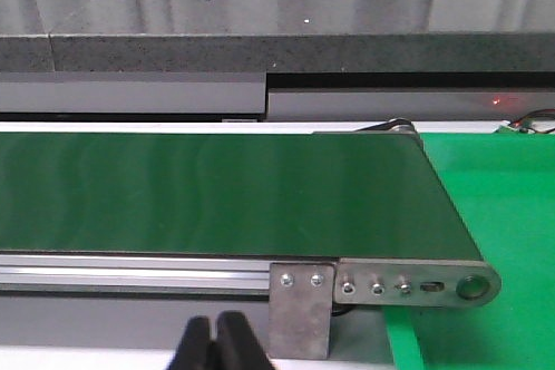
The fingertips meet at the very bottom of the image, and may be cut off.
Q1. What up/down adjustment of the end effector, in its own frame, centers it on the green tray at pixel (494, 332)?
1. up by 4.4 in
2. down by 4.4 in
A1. 2

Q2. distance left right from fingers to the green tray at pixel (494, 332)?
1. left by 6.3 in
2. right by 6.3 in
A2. 2

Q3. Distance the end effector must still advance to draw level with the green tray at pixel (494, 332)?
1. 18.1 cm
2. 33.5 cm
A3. 1

